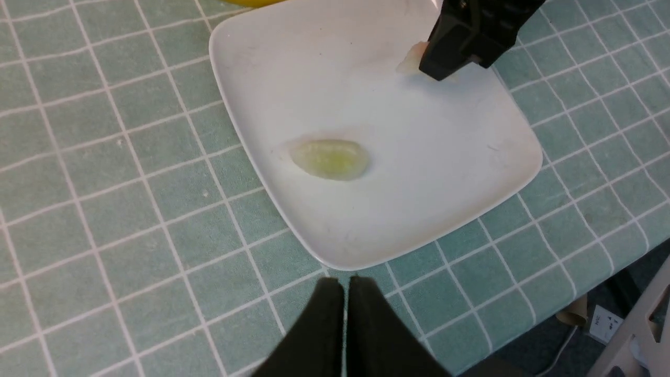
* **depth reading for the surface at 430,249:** 15.2 inches.
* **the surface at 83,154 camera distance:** 13.7 inches.
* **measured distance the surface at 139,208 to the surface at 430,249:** 8.9 inches.
